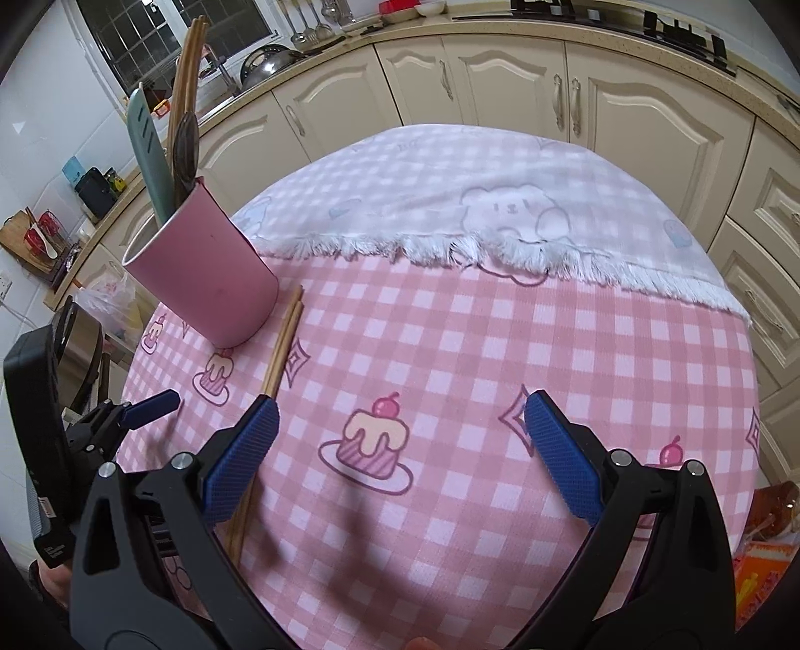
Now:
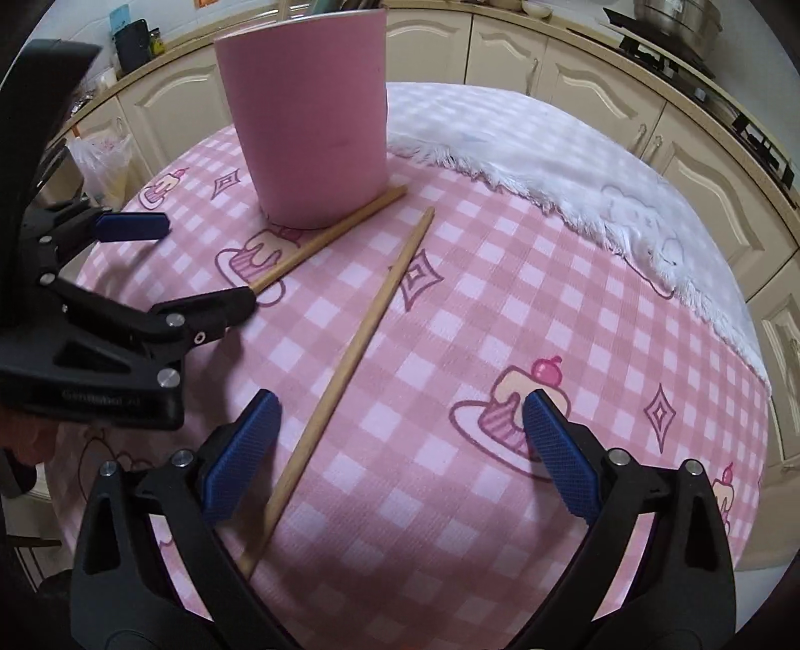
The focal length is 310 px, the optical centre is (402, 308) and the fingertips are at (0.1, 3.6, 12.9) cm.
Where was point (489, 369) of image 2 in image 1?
[340, 415]
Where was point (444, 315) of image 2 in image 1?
[311, 384]
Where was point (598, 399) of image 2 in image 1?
[438, 420]
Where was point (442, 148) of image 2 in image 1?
[312, 239]
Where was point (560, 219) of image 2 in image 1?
[407, 259]
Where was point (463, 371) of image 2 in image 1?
[324, 421]
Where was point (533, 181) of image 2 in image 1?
[376, 237]
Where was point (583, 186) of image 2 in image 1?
[438, 207]
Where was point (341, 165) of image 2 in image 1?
[228, 304]
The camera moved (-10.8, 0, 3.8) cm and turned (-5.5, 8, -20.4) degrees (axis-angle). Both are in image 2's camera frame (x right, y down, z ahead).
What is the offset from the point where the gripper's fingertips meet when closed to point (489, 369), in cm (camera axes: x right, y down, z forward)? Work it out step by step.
In image 1: (340, 415)
Lens distortion: small
Without the rotation = (340, 415) rotated by (5.5, -8, 20.4) degrees = (267, 351)
Disparity in x = 267 - 489 = -222 px
Pixels from centre = 267 - 402 = -135 px
Depth = (focal length · move right - pixels from centre · move ahead) / disparity = (310 · (-10.8) - (-135) · 3.8) / (-222) = (-3348 - (-513)) / (-222) = -2835 / (-222) = 12.8 cm
Right of the camera = (x - centre x) · depth / focal length = (489 - 402) · 12.8 / 310 = 3.6 cm
Down from the camera = (y - centre y) · depth / focal length = (369 - 308) · 12.8 / 310 = 2.5 cm
Offset = (right, down, depth) - fingertips = (3.6, 2.5, 12.8) - (0.1, 3.6, 12.9) = (3.5, -1.1, -0.1) cm
Would the fingertips close on that exact spot? maybe
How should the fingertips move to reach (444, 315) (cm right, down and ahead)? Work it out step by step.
In image 1: (311, 384)
Lens distortion: small
Without the rotation = (311, 384) rotated by (5.5, -8, 20.4) degrees = (247, 311)
Disparity in x = 247 - 444 = -197 px
Pixels from centre = 247 - 402 = -155 px
Depth = (focal length · move right - pixels from centre · move ahead) / disparity = (310 · (-10.8) - (-155) · 3.8) / (-197) = (-3348 - (-589)) / (-197) = -2759 / (-197) = 14.0 cm
Right of the camera = (x - centre x) · depth / focal length = (444 - 402) · 14.0 / 310 = 1.9 cm
Down from the camera = (y - centre y) · depth / focal length = (315 - 308) · 14.0 / 310 = 0.3 cm
Offset = (right, down, depth) - fingertips = (1.9, 0.3, 14.0) - (0.1, 3.6, 12.9) = (1.8, -3.3, 1.1) cm
Would the fingertips close on that exact spot? no
